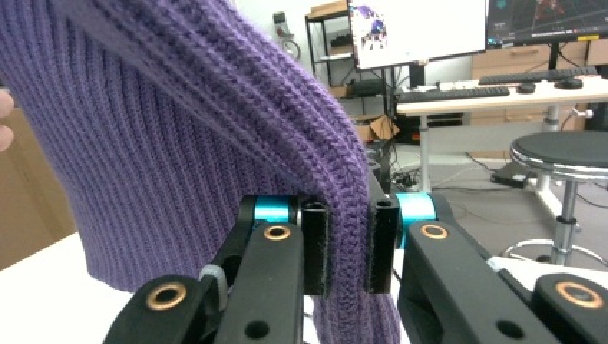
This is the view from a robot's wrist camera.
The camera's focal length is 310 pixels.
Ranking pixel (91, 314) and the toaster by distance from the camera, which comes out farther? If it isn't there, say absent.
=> absent
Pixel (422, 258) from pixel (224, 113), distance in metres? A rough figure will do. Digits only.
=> 0.06
